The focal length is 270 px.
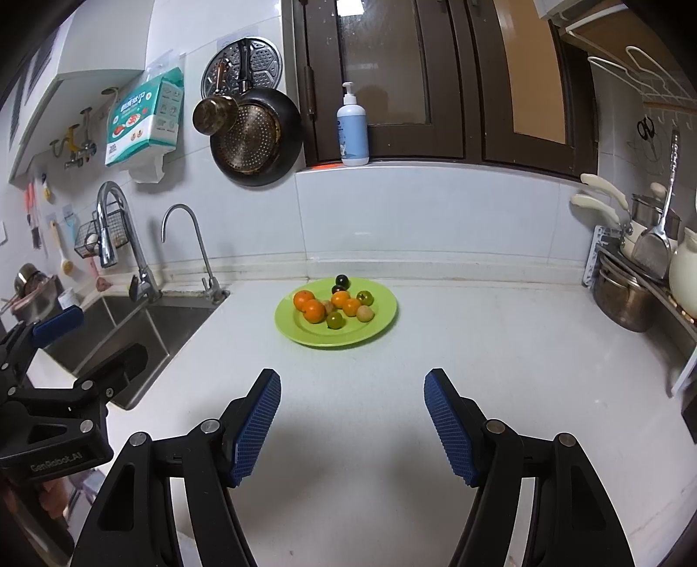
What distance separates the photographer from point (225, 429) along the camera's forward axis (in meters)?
0.074

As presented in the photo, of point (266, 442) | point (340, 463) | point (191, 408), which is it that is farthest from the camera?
point (191, 408)

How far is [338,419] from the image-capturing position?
0.969ft

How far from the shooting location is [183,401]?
0.317 meters

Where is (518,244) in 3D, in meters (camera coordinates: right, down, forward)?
(0.370, -0.124, 0.508)

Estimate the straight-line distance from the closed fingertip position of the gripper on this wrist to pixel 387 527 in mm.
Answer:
181

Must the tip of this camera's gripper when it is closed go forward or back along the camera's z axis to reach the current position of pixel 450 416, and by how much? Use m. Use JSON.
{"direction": "back", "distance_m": 0.045}

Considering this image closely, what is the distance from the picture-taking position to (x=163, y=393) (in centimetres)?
32.8

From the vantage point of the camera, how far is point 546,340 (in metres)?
0.365

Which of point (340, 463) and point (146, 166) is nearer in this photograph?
point (340, 463)

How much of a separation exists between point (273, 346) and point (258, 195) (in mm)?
342

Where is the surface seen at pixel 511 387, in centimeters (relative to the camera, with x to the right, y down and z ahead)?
(21.4, 11.7, 30.2)

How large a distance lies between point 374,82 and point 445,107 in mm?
164

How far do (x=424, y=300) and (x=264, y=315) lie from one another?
1.019ft

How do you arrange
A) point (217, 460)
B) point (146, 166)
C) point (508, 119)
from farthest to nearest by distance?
1. point (146, 166)
2. point (508, 119)
3. point (217, 460)

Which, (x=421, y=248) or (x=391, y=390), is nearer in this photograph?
(x=391, y=390)

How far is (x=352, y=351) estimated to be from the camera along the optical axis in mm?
400

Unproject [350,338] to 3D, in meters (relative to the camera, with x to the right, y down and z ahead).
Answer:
(-0.003, 0.058, 0.399)

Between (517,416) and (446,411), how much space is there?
0.262 m

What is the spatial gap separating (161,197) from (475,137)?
0.811 metres

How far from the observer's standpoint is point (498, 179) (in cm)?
44.6

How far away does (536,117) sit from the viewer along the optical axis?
39.8 cm

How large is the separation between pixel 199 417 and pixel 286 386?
13.4cm

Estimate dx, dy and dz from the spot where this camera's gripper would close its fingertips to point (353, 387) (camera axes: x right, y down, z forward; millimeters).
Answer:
(0, 78, 209)

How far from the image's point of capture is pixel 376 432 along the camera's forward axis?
0.276 meters

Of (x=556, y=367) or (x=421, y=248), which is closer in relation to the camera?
(x=556, y=367)

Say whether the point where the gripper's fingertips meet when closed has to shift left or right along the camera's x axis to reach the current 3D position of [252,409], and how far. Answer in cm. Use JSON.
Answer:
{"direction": "left", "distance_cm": 3.6}
